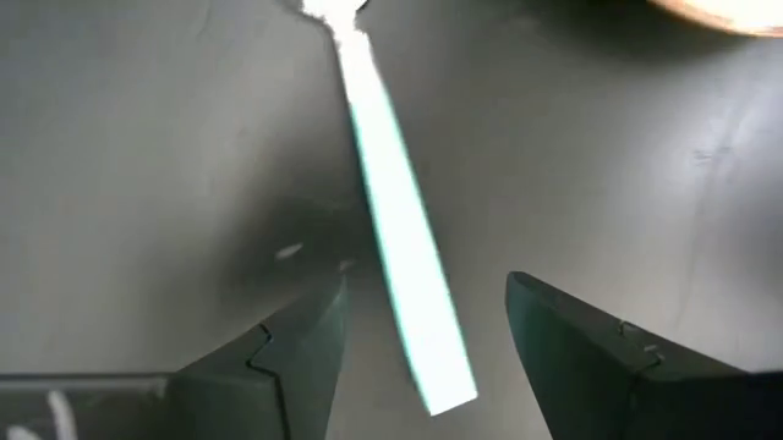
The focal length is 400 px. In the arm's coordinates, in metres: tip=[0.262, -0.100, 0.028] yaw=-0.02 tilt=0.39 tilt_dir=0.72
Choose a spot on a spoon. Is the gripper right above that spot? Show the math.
Spoon: pixel (425, 315)
Where the gripper would land: (395, 268)
Error right in the image ≈ 0.010 m
Error up in the image ≈ -0.018 m
Image right, in the arm's axes = (cos(yaw), sin(yaw)) = (cos(-0.02), sin(-0.02)) = (1.000, -0.020)
Image up, in the arm's axes = (-sin(yaw), cos(yaw)) = (0.020, 1.000)
Move = error right * image right + error up * image up = 0.010 * (1.000, -0.020) + (-0.018) * (0.020, 1.000) = (0.010, -0.018) m
Target = tip + move = (0.262, -0.100) + (0.010, -0.018) = (0.272, -0.118) m
Distance to move = sqrt(0.010^2 + (-0.018)^2) = 0.021 m
Lined up (within 0.02 m)? 0.021 >= 0.02, so no
